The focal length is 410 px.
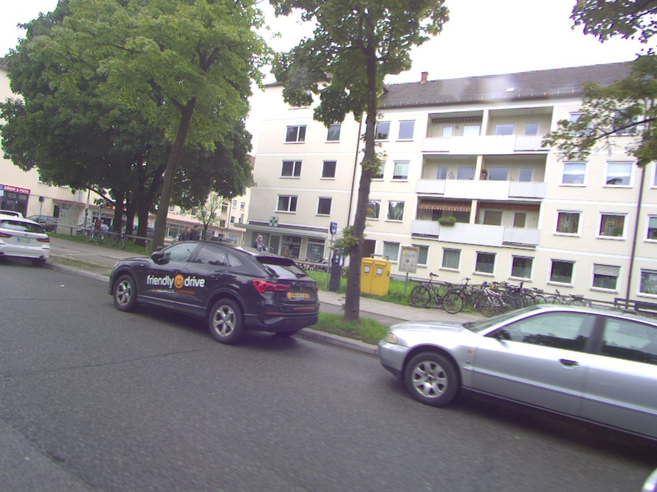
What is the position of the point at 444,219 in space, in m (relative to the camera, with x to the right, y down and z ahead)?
(8.01, -1.74, 28.14)

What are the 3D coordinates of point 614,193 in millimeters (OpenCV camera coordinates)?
(16591, -2911, 23941)

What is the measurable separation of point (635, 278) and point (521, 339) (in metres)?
24.1

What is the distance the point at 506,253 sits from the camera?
2642 cm

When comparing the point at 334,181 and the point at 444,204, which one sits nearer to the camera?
the point at 444,204

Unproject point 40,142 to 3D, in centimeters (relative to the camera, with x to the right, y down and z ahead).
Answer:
(-1602, -553, 2238)

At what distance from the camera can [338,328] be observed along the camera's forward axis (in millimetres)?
8106

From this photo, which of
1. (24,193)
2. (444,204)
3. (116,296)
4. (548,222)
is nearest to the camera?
(116,296)

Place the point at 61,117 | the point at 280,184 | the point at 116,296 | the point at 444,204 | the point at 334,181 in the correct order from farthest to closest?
the point at 280,184
the point at 334,181
the point at 444,204
the point at 61,117
the point at 116,296

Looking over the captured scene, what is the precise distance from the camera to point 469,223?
2751cm

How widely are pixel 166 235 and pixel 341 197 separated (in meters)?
21.4

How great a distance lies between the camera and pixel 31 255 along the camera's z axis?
12.2 meters

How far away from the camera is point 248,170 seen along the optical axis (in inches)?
1058

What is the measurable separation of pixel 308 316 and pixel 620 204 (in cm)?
2442

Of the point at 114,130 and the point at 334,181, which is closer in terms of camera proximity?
the point at 114,130

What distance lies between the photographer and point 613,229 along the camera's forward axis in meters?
24.1

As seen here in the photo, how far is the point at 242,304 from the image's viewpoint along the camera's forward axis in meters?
6.22

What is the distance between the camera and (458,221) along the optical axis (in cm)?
2955

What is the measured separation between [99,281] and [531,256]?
2404 centimetres

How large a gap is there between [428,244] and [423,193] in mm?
3556

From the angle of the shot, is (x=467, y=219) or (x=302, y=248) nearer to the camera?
(x=467, y=219)

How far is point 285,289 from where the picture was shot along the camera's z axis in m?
6.36

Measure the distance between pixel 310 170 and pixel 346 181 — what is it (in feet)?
11.8
